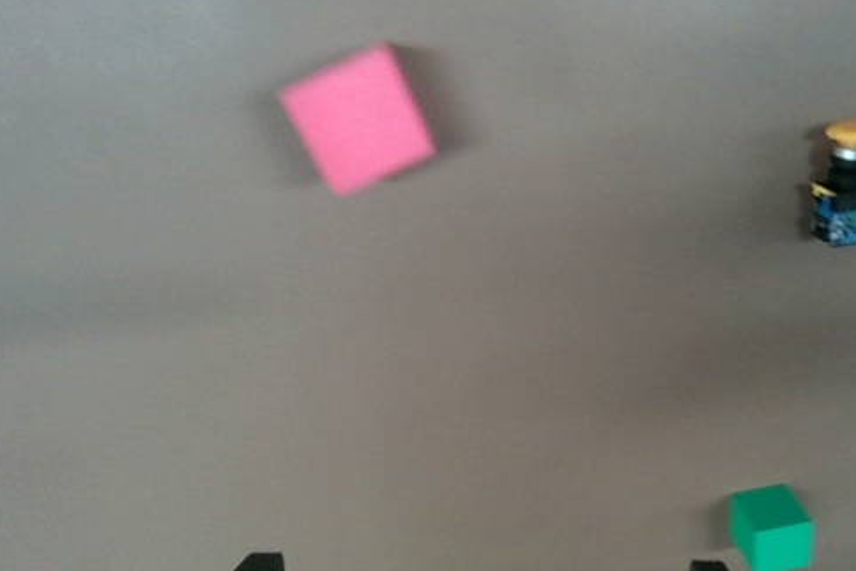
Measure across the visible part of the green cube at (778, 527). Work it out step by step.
True span ≈ 6.8 cm
Edges: (733, 537), (813, 521)
Span in pixels = √((813 - 733)² + (537 - 521)²) = 82 px
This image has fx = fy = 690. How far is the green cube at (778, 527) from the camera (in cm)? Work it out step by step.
Distance = focal length · true span / span in pixels = 690 · 6.8 / 82 = 57.2 cm
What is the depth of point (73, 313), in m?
0.447
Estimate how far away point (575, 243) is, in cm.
47.4
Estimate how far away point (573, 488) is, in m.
0.565
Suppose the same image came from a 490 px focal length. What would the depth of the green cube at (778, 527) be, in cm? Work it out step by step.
Distance = focal length · true span / span in pixels = 490 · 6.8 / 82 = 40.6 cm
